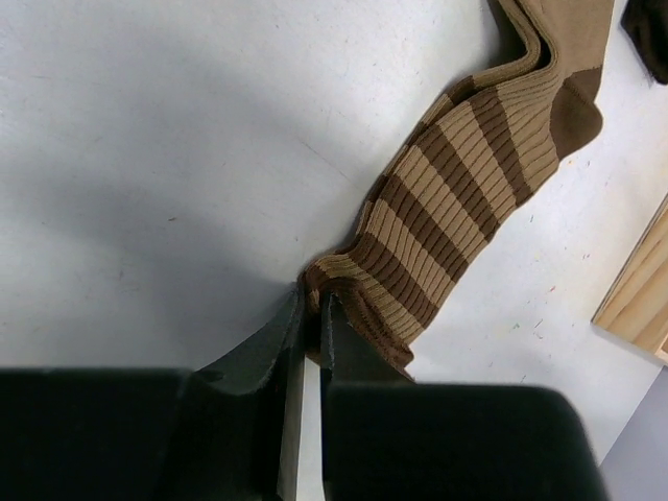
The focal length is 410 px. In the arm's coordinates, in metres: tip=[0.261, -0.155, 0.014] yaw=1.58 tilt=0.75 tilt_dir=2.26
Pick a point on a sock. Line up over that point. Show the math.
Sock: pixel (495, 136)
Spot straight below the gripper: (305, 293)
Error right in the image ≈ 0.084 m
Error up in the image ≈ 0.052 m
Image right, in the arm's axes = (cos(yaw), sin(yaw)) = (cos(1.58), sin(1.58)) = (-0.009, 1.000)
Image up, in the arm's axes = (-sin(yaw), cos(yaw)) = (-1.000, -0.009)
Move = error right × image right + error up × image up = 0.084 × (-0.009, 1.000) + 0.052 × (-1.000, -0.009) = (-0.053, 0.084) m
Goal = tip + move = (0.261, -0.155) + (-0.053, 0.084) = (0.208, -0.071) m
Length of the move = √((-0.053)² + 0.084²) = 0.099 m
Already lined up (within 0.02 m)? 0.099 ≥ 0.02, so no
